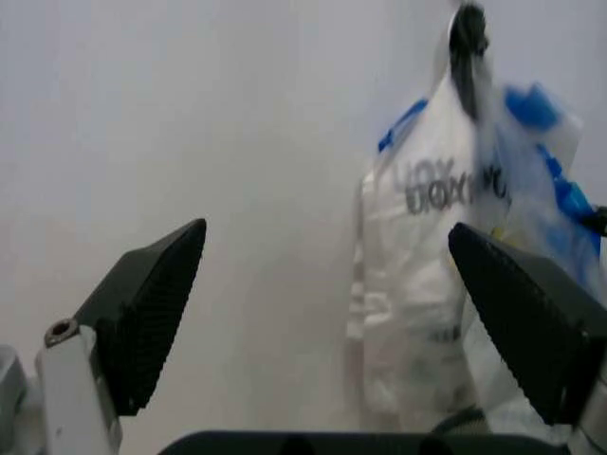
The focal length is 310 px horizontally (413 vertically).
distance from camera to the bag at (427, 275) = 16.3 in
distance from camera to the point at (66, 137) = 15.4 in
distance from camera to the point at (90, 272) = 16.5 in
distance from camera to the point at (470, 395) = 16.3 in
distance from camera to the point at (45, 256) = 16.1 in
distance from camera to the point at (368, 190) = 17.1 in
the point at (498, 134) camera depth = 17.4 in
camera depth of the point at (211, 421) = 18.8 in
